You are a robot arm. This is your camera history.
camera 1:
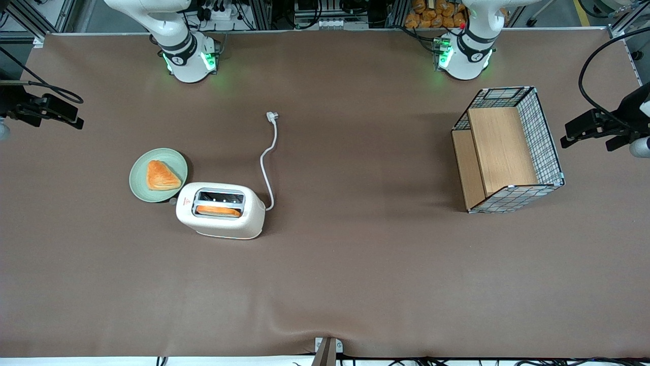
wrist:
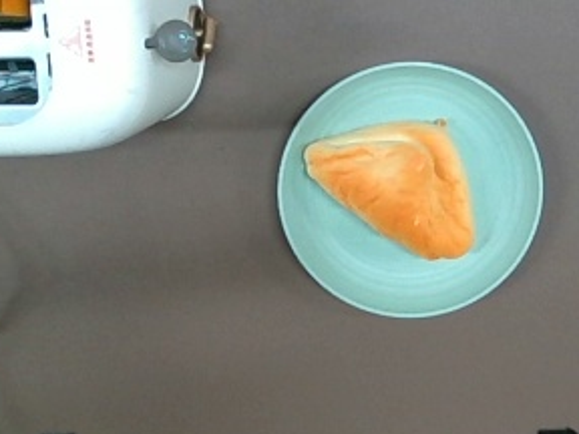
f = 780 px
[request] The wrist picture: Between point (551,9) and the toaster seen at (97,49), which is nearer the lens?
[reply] toaster seen at (97,49)
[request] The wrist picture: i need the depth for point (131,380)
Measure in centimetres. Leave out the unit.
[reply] 67.2
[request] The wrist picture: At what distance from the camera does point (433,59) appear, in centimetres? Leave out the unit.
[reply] 57.1
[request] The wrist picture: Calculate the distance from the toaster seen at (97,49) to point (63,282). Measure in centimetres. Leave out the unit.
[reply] 27.5
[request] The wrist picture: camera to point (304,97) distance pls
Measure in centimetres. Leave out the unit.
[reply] 59.1
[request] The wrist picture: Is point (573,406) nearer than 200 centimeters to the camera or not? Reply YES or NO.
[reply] YES
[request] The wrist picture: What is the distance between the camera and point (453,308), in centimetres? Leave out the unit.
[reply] 60.2
